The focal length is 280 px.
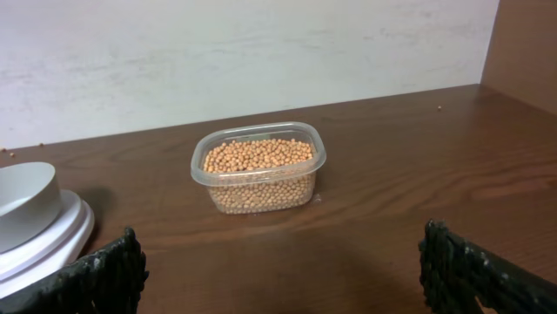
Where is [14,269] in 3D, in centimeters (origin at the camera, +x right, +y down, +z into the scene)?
(-25.4, 11.0, 27.2)

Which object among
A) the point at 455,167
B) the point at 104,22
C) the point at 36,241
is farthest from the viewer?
the point at 104,22

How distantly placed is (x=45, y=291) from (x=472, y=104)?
0.69m

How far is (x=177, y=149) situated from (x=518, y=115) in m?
0.63

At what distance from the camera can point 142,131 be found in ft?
1.97

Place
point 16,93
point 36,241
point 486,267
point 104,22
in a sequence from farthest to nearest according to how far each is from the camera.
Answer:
point 16,93 > point 104,22 > point 36,241 > point 486,267

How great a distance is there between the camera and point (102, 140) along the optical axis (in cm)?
58.3

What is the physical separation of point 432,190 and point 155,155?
0.44 metres

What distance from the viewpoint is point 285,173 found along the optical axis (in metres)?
0.31

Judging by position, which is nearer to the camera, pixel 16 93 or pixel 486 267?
pixel 486 267

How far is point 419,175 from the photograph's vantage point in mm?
385

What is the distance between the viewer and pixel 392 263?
0.899 ft

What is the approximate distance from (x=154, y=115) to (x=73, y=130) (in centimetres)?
17.1

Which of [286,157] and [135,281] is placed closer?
[135,281]

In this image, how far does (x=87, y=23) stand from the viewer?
0.49 metres

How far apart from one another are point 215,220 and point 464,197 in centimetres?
30.6

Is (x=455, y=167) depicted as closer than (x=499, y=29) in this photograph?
Yes

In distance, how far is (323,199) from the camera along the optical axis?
0.36 m

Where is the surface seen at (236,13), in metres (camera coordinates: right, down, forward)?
(-0.073, -0.261, 0.519)

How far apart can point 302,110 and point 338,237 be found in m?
0.36

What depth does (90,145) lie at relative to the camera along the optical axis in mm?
573

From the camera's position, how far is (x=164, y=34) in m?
0.52

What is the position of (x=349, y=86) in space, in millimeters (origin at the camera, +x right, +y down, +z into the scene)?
(163, -151, 623)
